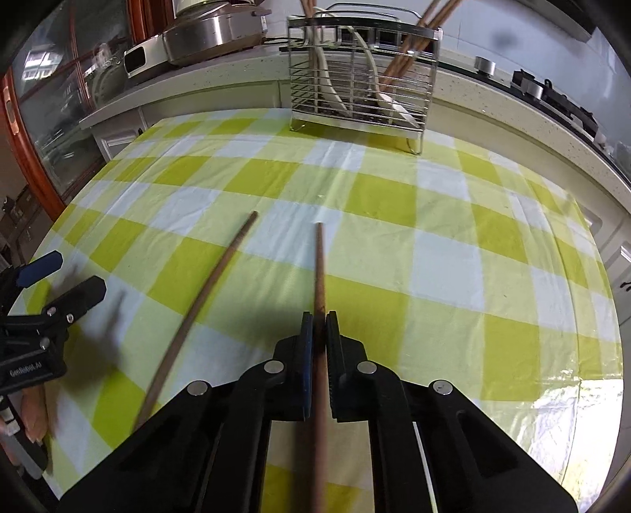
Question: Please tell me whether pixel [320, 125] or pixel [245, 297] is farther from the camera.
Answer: pixel [320, 125]

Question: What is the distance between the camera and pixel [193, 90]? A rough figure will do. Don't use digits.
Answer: thirty-one centimetres

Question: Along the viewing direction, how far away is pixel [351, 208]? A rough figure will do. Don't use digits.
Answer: nineteen centimetres

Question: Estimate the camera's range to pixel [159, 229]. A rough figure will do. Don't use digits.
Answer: eighteen centimetres

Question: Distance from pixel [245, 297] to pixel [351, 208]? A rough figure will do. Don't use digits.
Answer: ten centimetres

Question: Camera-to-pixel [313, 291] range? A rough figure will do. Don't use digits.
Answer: fifteen centimetres

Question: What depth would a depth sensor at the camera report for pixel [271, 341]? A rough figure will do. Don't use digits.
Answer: thirteen centimetres

